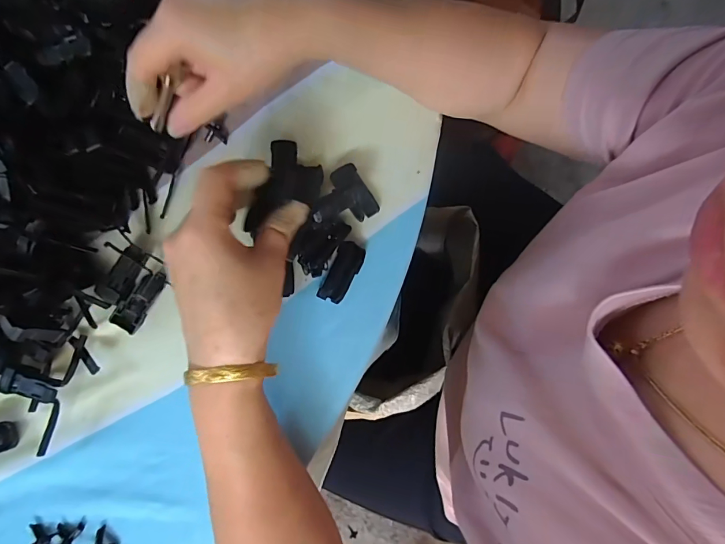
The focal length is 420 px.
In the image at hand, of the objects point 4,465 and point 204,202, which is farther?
point 4,465

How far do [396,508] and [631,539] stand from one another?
0.46 meters

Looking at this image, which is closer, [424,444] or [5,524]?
[5,524]

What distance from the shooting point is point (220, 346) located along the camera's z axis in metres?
0.22

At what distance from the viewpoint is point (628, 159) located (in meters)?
0.27

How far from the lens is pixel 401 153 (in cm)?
34.8

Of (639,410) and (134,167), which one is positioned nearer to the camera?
(639,410)

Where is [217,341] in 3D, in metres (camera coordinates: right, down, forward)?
(-0.076, 0.036, 0.218)

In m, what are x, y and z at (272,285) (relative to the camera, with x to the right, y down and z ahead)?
(-0.052, 0.008, 0.239)

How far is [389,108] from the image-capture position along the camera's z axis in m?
0.35

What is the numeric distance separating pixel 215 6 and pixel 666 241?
27.3 centimetres

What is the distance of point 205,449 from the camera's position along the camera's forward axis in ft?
0.78

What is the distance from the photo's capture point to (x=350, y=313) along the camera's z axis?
318 millimetres

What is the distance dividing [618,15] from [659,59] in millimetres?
1351

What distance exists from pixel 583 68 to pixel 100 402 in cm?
42.0

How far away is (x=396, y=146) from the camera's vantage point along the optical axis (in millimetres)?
349

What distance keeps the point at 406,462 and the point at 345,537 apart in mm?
574

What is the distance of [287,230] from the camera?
0.850 feet

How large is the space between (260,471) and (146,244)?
7.65 inches

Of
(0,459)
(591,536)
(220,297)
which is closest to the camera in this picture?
(591,536)

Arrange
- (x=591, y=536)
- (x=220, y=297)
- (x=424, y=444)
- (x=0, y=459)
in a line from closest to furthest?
1. (x=591, y=536)
2. (x=220, y=297)
3. (x=0, y=459)
4. (x=424, y=444)

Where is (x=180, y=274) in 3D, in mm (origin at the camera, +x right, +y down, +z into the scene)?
(-96, 1, 216)

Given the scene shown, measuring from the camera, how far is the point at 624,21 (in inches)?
51.64
